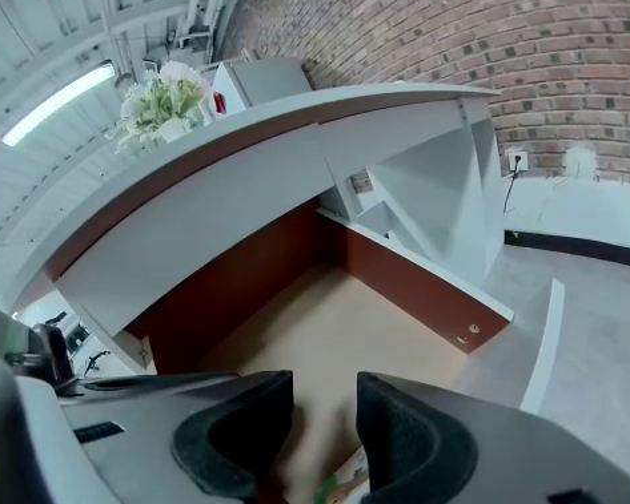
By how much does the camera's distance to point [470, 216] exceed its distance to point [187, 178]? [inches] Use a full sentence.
The distance from the camera to point [470, 216] exceeds that to point [187, 178] by 18 inches.
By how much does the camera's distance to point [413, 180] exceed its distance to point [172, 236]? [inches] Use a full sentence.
The distance from the camera to point [413, 180] exceeds that to point [172, 236] by 22 inches.
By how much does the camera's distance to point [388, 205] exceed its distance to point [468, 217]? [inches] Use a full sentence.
The distance from the camera to point [388, 205] exceeds that to point [468, 217] by 11 inches.
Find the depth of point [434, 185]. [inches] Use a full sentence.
From the look of it, point [434, 185] is 26 inches from the camera.
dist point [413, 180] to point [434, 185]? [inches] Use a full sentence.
The direct distance between point [413, 180] and point [434, 185] works out to 4 inches.
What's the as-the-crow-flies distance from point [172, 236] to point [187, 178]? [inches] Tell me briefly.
The distance from point [172, 236] to point [187, 178] is 2 inches.
